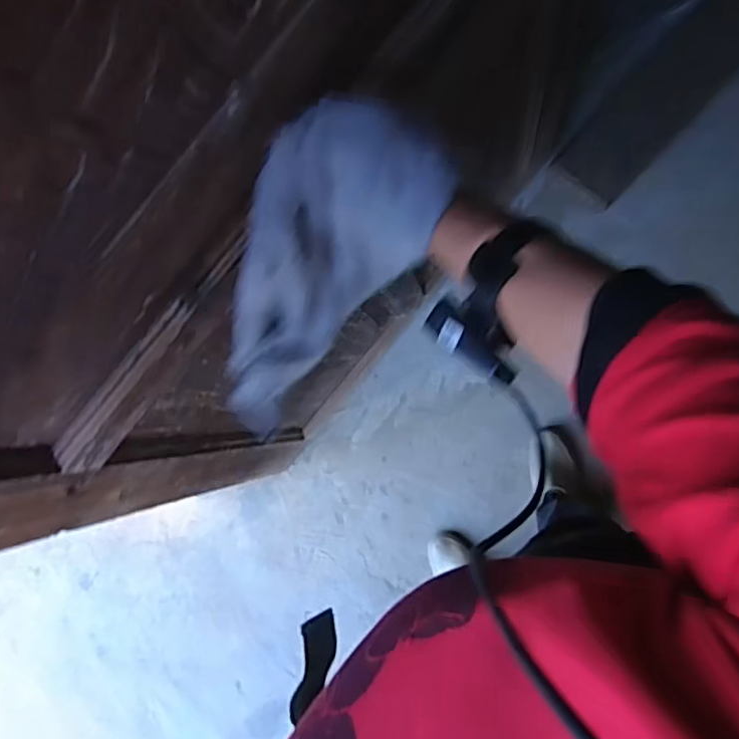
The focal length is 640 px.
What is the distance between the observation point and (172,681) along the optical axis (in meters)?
1.272

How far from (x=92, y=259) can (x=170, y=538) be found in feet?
3.298

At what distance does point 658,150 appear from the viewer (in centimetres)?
116.9

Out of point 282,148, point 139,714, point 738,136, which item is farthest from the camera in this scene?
point 139,714

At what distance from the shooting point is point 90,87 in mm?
296

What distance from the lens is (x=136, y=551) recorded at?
128.4cm

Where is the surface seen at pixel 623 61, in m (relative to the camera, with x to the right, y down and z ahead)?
(0.463, -0.563, 1.155)

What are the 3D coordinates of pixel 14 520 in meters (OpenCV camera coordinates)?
(-0.278, 0.118, 0.503)

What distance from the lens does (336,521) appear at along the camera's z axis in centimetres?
124.2

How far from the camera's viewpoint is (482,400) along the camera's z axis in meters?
1.195

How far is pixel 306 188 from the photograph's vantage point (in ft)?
1.491

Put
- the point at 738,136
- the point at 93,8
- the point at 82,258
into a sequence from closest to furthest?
the point at 93,8 → the point at 82,258 → the point at 738,136

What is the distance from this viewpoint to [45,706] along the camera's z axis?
1295 millimetres

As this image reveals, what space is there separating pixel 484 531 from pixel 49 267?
0.988 meters

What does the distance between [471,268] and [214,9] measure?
0.699ft

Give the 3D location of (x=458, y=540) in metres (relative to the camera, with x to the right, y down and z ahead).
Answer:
(0.167, 0.321, 1.200)

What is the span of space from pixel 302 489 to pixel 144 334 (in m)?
0.818

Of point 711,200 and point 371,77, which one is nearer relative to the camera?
point 371,77

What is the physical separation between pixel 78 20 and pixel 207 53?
0.084 metres

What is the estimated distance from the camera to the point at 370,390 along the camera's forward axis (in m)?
1.236

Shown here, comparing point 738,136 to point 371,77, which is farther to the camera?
point 738,136

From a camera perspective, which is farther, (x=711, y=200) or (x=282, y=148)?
(x=711, y=200)

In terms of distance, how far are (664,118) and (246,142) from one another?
101.4 centimetres
